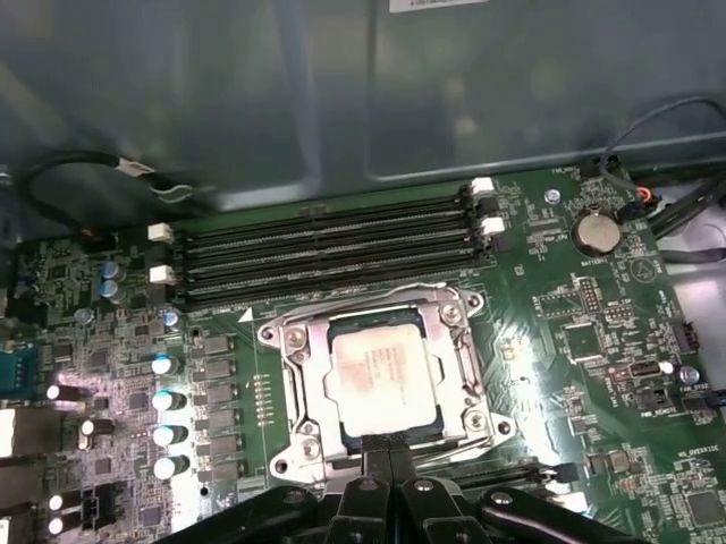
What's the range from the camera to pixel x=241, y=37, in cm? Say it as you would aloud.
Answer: Thirteen centimetres
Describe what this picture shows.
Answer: A black gripper reaches over a green computer circuit board with a square metal-topped chip in its center, inside a grey metal case.
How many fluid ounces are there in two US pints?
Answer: 32 US fluid ounces
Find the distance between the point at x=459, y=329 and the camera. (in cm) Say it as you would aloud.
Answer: Twenty centimetres
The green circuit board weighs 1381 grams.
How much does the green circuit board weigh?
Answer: The green circuit board weighs 1381 grams.
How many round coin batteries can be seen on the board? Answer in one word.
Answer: One
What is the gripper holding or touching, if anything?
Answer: It doesn't appear to be holding anything, but its tips are at the lower edge of the square chip in the middle of the board.
